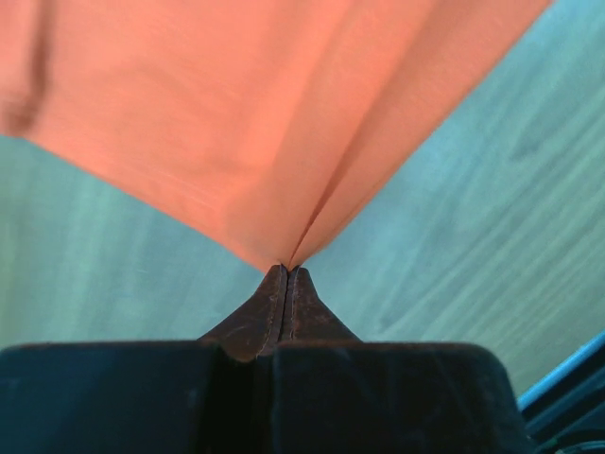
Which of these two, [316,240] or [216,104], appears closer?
[216,104]

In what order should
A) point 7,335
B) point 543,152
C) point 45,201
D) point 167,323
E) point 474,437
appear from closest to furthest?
point 474,437 < point 543,152 < point 45,201 < point 167,323 < point 7,335

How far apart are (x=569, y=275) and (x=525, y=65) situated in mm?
113

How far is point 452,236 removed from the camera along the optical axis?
0.19m

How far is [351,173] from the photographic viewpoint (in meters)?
0.18

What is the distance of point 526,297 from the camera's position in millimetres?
204

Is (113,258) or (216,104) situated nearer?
(216,104)

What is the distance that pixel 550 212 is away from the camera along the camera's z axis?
0.597ft

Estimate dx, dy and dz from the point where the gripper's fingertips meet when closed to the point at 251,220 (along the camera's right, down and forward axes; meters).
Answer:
(-0.023, -0.022, 0.054)

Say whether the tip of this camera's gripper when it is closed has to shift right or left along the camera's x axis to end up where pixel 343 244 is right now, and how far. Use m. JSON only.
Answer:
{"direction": "right", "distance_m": 0.027}

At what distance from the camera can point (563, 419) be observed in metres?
0.24

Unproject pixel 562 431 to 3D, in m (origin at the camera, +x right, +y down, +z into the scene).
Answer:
(0.169, 0.131, 0.240)

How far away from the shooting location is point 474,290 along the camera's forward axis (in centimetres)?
20.6

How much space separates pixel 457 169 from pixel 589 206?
0.07m

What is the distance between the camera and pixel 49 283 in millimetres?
240

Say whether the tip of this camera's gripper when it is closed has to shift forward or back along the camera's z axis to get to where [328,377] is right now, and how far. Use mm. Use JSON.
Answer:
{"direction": "back", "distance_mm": 118}

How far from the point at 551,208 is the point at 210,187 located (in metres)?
0.17

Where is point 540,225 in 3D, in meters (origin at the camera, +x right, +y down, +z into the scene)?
(0.119, -0.003, 0.185)

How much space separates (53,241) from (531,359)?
302 millimetres

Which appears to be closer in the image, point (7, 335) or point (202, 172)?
point (202, 172)

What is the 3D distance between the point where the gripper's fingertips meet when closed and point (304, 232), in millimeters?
56

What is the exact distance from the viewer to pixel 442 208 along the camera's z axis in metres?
0.19

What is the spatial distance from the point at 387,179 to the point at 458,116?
4.3cm

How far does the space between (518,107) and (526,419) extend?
0.21 meters

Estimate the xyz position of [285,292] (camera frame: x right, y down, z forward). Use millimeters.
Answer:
(-6, 18, 110)

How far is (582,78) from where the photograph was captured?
15.5 cm

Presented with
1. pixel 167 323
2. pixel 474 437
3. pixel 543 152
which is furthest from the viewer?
pixel 167 323
